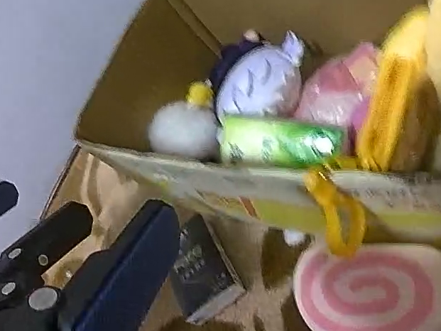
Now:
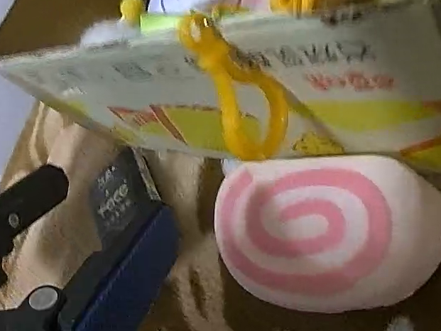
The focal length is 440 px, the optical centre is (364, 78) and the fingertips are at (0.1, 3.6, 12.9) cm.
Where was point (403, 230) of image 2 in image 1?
[439, 300]
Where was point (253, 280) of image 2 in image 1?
out of view
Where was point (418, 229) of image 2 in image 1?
out of view
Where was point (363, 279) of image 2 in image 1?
out of view
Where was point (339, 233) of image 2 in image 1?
[392, 300]
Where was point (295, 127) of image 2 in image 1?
[365, 226]
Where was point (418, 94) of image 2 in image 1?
out of view
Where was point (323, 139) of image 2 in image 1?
[383, 231]
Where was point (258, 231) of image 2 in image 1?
[331, 296]
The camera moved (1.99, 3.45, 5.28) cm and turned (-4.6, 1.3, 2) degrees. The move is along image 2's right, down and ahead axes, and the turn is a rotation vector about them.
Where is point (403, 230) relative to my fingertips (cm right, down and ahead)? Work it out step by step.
In image 1: (439, 300)
Lens distortion: too large to triangulate
Depth by eye ~ 12.3 cm
Right of the camera ~ 1.1 cm
Down from the camera ~ 4.5 cm
From the fingertips = (right, down, depth) - fingertips = (1.1, 4.5, 12.3) - (0.1, 3.6, 12.9) = (1.0, 0.9, -0.6) cm
Between the fingers? yes
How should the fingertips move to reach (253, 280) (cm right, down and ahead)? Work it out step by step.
In image 1: out of view, so can't triangulate
Depth by eye ~ 13.3 cm
Right of the camera ~ -3.7 cm
Down from the camera ~ 6.8 cm
From the fingertips = (right, down, depth) - fingertips = (-3.7, 6.8, 13.3) - (0.1, 3.6, 12.9) = (-3.8, 3.2, 0.4) cm
Between the fingers? no
